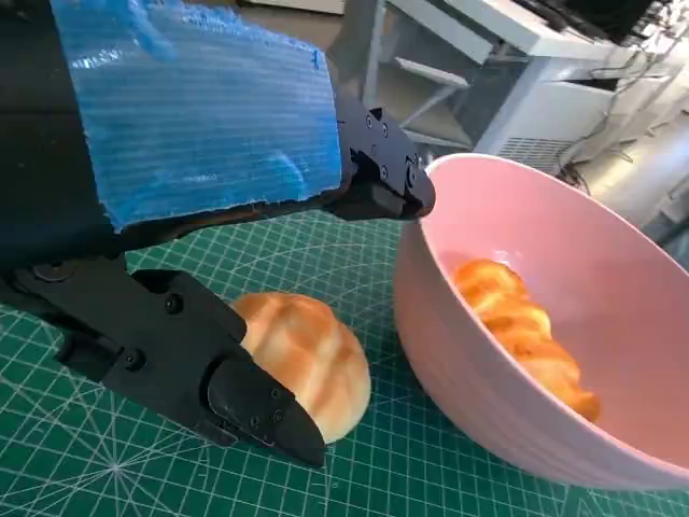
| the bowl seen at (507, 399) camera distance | 155 mm |
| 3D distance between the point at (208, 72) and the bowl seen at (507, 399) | 146 mm |
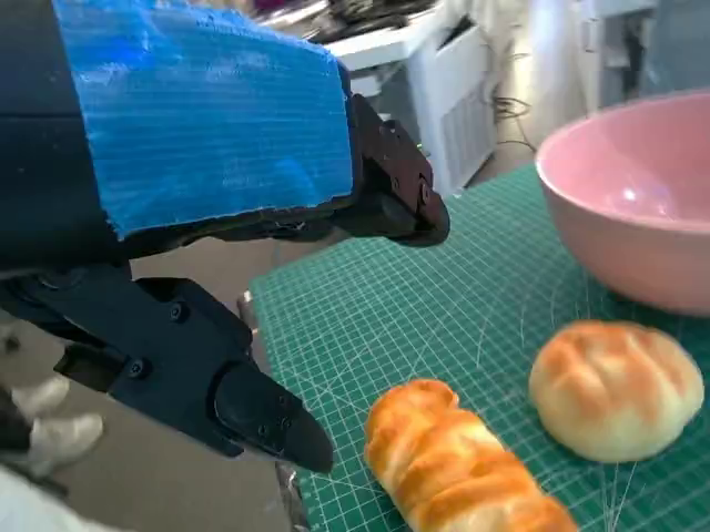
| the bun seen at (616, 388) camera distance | 207 mm |
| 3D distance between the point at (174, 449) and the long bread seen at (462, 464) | 1225 mm |
